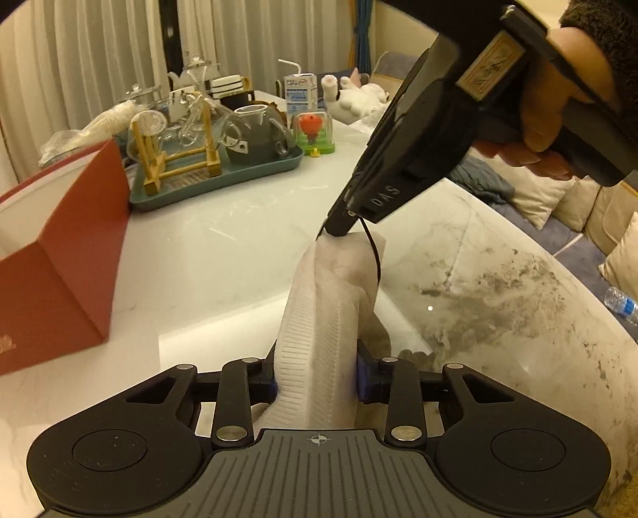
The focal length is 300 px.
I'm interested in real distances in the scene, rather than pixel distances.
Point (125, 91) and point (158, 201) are 2038 mm apart.
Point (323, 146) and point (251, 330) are 336 mm apart.
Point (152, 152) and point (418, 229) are 379 mm apart.
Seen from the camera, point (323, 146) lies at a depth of 434 mm.
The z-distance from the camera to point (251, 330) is 202 mm.
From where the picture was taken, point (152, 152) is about 363 mm away.
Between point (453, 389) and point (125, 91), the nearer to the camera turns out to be point (453, 389).
